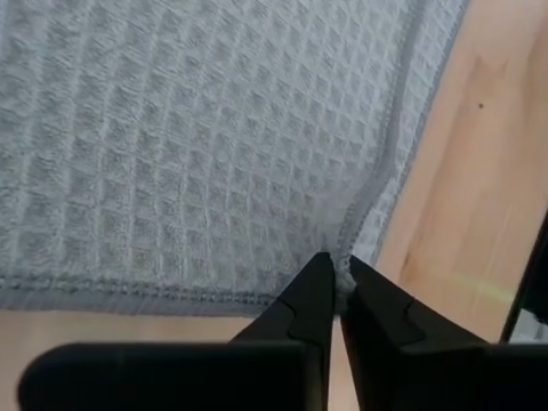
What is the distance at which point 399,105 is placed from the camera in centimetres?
14.1

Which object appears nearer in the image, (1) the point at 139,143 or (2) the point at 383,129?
(1) the point at 139,143

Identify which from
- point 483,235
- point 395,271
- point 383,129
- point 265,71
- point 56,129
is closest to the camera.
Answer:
point 56,129

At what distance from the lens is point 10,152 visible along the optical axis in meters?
0.08

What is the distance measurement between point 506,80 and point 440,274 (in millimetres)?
107

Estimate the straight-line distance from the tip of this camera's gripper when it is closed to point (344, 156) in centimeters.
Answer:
4.4

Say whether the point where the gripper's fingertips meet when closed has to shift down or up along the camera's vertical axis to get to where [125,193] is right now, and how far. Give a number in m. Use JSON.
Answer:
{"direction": "up", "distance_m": 0.023}

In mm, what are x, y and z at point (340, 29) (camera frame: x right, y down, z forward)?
(22, -57, 118)

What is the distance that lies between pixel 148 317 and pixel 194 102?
6.0 centimetres

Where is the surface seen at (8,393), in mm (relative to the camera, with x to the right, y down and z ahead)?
(-64, 46, 94)

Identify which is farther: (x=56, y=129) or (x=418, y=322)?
(x=56, y=129)

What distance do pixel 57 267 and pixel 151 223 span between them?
0.89 inches

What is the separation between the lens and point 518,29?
177 mm

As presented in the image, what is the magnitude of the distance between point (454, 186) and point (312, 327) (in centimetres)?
14.6

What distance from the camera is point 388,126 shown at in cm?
14.1

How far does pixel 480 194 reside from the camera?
194 millimetres

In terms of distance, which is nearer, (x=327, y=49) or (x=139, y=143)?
(x=139, y=143)

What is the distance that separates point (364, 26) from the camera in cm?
12.4

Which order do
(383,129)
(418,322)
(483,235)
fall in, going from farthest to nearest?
(483,235), (383,129), (418,322)

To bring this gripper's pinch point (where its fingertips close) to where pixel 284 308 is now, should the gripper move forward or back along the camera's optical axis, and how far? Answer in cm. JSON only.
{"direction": "back", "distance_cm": 3.8}

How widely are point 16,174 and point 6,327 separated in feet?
0.12

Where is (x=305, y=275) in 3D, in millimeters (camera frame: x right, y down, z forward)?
(8, 17, 88)

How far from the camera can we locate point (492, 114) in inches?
7.18

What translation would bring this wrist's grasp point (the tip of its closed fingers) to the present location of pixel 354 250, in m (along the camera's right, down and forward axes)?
(0.013, -0.002, 0.038)

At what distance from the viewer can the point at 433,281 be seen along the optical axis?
0.620 feet

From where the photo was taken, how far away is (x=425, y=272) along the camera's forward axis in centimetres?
18.3

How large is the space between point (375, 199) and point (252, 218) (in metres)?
0.06
